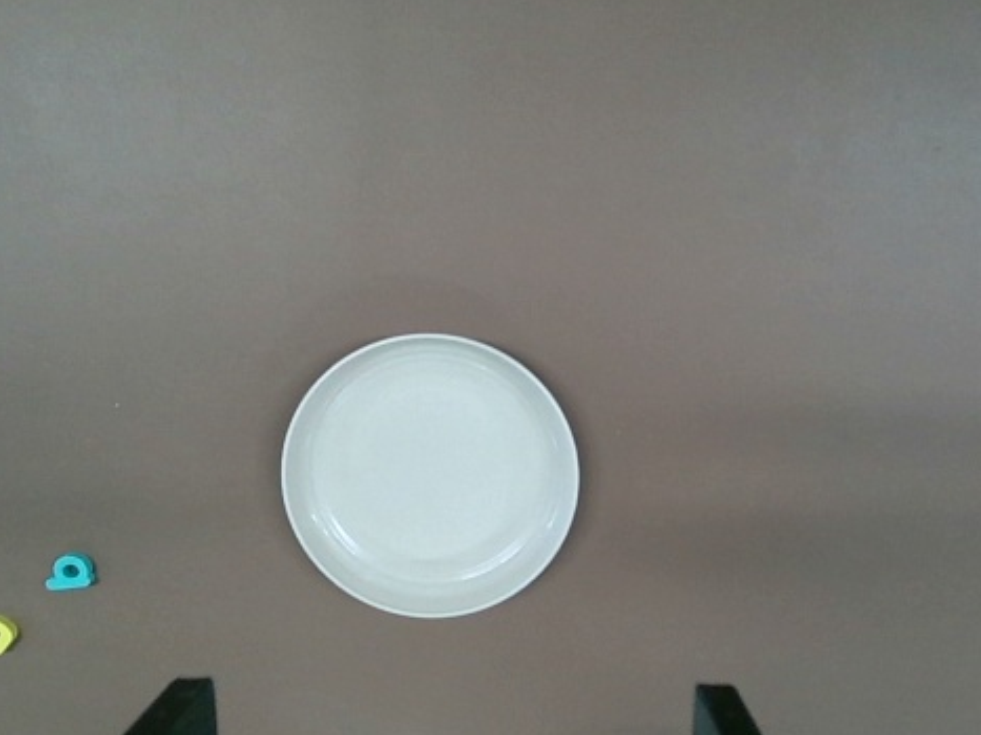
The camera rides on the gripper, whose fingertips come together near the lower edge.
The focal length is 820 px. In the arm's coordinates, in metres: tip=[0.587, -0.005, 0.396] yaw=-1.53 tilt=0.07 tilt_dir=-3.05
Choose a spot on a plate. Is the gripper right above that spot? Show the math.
Plate: pixel (429, 454)
Spot straight below the gripper: (491, 390)
Error right in the image ≈ -0.044 m
Error up in the image ≈ -0.045 m
Image right, in the arm's axes = (cos(yaw), sin(yaw)) = (cos(-1.53), sin(-1.53)) = (0.041, -0.999)
Image up, in the arm's axes = (-sin(yaw), cos(yaw)) = (0.999, 0.041)
Move = error right × image right + error up × image up = -0.044 × (0.041, -0.999) + (-0.045) × (0.999, 0.041) = (-0.047, 0.042) m
Goal = tip + move = (0.587, -0.005) + (-0.047, 0.042) = (0.540, 0.037) m
Distance to move = √((-0.047)² + 0.042²) = 0.063 m
Lined up (within 0.02 m)? 0.063 ≥ 0.02, so no
